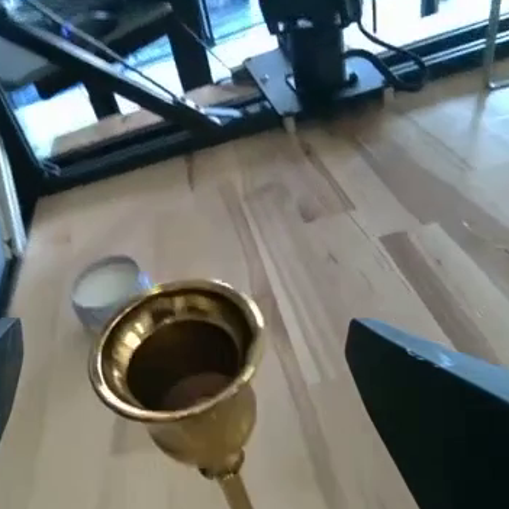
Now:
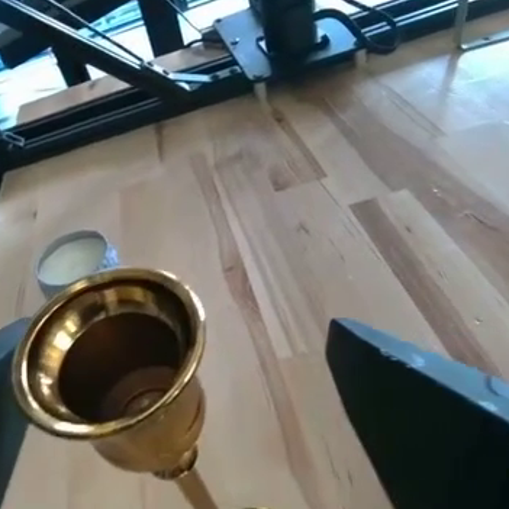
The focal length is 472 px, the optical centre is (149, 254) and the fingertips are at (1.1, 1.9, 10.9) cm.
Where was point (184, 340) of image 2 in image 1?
[242, 346]
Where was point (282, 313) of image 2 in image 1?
[310, 341]
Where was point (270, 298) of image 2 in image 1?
[299, 325]
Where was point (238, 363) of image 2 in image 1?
[268, 387]
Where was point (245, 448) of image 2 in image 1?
[274, 470]
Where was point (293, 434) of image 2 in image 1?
[321, 455]
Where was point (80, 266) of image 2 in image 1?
[114, 289]
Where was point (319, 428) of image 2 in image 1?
[348, 452]
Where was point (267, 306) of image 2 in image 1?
[296, 334]
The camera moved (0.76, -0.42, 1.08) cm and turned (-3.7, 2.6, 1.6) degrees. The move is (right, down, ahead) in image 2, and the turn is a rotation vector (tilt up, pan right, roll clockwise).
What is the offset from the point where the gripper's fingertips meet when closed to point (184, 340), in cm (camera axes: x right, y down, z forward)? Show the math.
Match in image 1: (242, 346)
Lens distortion: small
Without the rotation = (242, 346) rotated by (3.7, -2.6, -1.6) degrees = (221, 312)
Disparity in x = 221 - 184 = 37 px
Pixels from centre = 221 - 149 = 72 px
Depth = (focal length × move right - pixels from centre × move ahead) / disparity = (472 × 0.76 - 72 × 1.08) / 37 = (358.72 - 77.76) / 37 = 280.96 / 37 = 7.6 cm
Right of the camera = (x - centre x) × depth / focal length = (184 - 149) × 7.6 / 472 = 0.6 cm
Down from the camera = (y - centre y) × depth / focal length = (340 - 254) × 7.6 / 472 = 1.4 cm
Offset = (right, down, depth) - fingertips = (0.6, 1.4, 7.6) - (1.1, 1.9, 10.9) = (-0.5, -0.5, -3.3) cm
Between the fingers? maybe
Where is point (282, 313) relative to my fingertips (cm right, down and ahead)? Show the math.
Match in image 1: (310, 341)
Lens distortion: small
Without the rotation = (310, 341) rotated by (3.7, -2.6, -1.6) degrees = (287, 305)
Disparity in y = 305 - 313 = -8 px, too small to triangulate
Depth by eye ≈ 30.5 cm
Right of the camera = (x - centre x) × depth / focal length = (282 - 149) × 30.5 / 472 = 8.6 cm
Down from the camera = (y - centre y) × depth / focal length = (313 - 254) × 30.5 / 472 = 3.8 cm
Offset = (right, down, depth) - fingertips = (8.6, 3.8, 30.5) - (1.1, 1.9, 10.9) = (7.5, 1.9, 19.6) cm
Between the fingers? no
